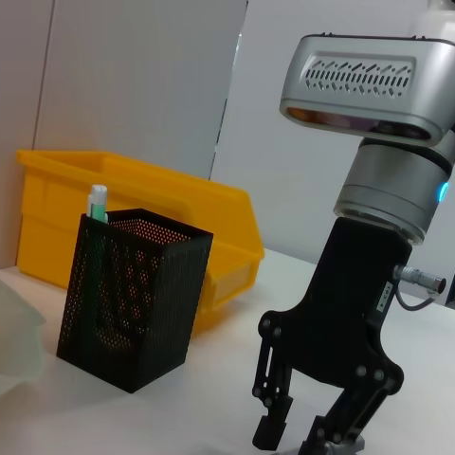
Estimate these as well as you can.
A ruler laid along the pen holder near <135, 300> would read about 137 millimeters.
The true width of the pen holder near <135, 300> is 97 millimeters.
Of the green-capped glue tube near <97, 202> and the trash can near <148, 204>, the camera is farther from the trash can.
